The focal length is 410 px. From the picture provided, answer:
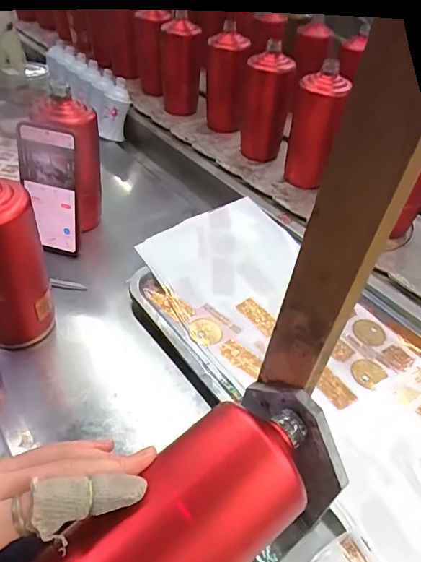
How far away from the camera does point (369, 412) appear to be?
0.418 m

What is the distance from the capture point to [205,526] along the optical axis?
23.7 cm

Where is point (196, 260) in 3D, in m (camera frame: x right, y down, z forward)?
(-0.019, -0.028, 0.556)

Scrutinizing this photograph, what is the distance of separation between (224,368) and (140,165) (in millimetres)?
602

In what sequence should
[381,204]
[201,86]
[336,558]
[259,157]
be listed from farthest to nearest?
[201,86] → [259,157] → [336,558] → [381,204]

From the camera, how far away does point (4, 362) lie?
0.444 metres

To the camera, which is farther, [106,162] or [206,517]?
[106,162]

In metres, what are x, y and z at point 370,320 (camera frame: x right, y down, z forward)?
(0.203, 0.050, 0.518)

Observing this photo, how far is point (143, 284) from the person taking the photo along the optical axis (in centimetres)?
53.1

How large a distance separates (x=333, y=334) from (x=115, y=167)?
730 millimetres

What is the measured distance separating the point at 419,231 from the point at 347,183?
0.531 meters

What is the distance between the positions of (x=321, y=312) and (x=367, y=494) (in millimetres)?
207

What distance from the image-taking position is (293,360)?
29.3 centimetres

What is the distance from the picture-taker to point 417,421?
16.37 inches

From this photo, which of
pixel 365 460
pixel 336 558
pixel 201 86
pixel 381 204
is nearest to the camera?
pixel 381 204

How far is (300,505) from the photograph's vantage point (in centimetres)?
25.8

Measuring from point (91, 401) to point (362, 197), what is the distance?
33.1 cm

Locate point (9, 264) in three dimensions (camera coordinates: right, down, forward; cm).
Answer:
(-18.2, -1.5, 36.9)

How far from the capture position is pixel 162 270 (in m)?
0.538

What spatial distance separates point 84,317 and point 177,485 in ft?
1.085

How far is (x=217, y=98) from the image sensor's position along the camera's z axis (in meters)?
0.927

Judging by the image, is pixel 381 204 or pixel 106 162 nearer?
pixel 381 204

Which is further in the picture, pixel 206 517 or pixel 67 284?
pixel 67 284
